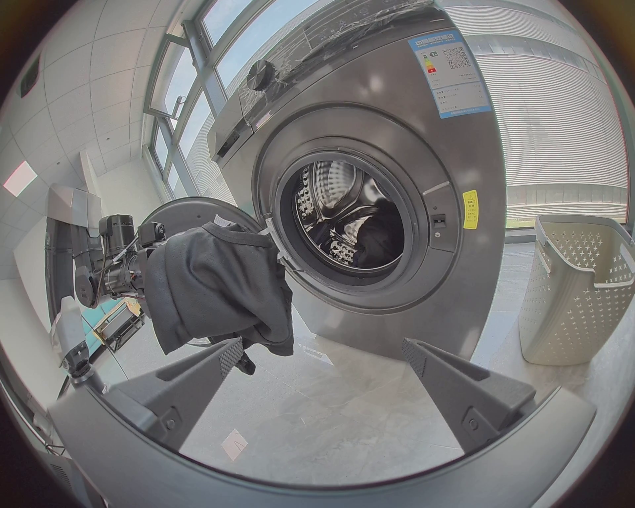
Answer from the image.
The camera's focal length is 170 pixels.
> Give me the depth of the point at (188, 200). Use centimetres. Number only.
34.9
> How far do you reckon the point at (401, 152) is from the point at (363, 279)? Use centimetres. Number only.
29.3
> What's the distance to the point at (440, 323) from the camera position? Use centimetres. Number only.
30.2
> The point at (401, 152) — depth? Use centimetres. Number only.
19.7
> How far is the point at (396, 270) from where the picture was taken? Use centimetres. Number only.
30.5
